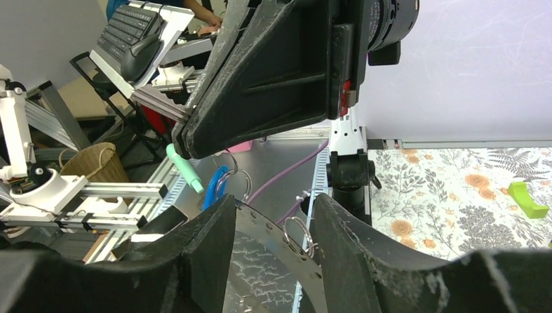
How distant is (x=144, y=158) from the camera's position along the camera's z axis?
8.121ft

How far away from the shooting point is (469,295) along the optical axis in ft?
0.114

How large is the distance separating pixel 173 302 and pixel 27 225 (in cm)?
95.5

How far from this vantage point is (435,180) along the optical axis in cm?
67.4

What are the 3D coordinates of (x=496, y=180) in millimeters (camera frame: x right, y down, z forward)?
(472, 52, 643)

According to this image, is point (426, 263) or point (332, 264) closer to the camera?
point (426, 263)

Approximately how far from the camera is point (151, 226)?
26.86 inches

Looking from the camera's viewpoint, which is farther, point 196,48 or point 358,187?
point 196,48

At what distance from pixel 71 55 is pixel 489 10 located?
2352 mm

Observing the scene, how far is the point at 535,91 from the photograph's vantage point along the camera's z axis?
725mm

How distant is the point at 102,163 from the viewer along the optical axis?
6.509 ft

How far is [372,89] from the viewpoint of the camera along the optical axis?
81.0cm

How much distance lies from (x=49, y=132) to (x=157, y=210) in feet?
6.289

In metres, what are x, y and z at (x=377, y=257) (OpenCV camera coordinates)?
(0.023, 0.023, 0.069)

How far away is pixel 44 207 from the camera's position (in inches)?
29.48

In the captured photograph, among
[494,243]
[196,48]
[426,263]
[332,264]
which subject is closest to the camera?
[426,263]

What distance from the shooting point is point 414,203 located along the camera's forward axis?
0.631m

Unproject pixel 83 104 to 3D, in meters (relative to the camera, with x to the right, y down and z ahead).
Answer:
(-1.725, -0.469, 2.707)

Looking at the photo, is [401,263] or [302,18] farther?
[302,18]

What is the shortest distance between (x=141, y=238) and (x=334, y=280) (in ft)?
2.136

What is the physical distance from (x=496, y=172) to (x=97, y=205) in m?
0.962

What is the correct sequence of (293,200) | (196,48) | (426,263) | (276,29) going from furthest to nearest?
(196,48) → (293,200) → (276,29) → (426,263)

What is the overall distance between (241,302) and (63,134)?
2.173 m
